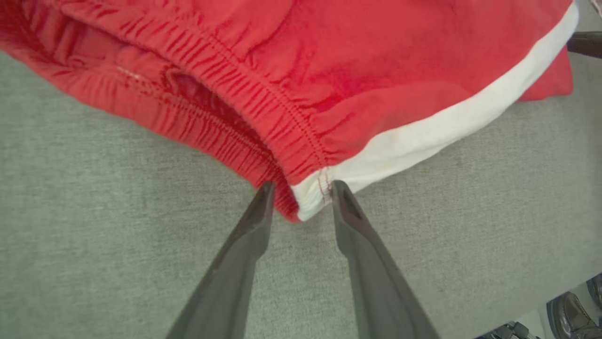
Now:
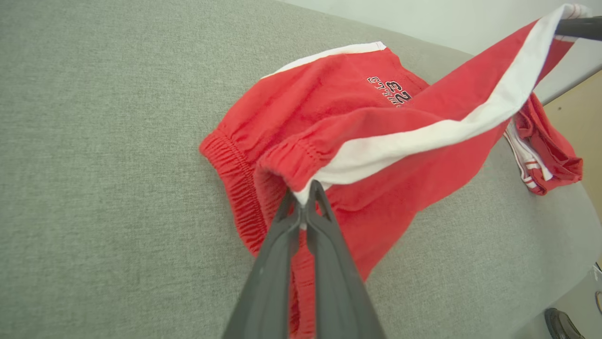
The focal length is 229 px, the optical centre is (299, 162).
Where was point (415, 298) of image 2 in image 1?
[488, 244]
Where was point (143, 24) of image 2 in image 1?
out of view
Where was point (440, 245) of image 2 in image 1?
[527, 183]
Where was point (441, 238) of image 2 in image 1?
[530, 175]
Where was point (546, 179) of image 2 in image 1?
out of view
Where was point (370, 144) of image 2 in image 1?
moved
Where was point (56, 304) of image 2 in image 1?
[50, 228]
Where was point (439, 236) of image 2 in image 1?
[527, 172]
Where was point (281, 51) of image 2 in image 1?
out of view
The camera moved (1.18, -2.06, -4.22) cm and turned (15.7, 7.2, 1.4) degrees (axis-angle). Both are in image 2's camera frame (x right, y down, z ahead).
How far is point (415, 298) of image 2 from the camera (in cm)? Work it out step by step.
Match in image 1: (488, 244)
Lens distortion: too large to triangulate
Depth ≈ 17.8 cm
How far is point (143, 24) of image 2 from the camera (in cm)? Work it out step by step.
Match in image 1: out of view, so can't triangulate
Depth ≈ 19.7 cm
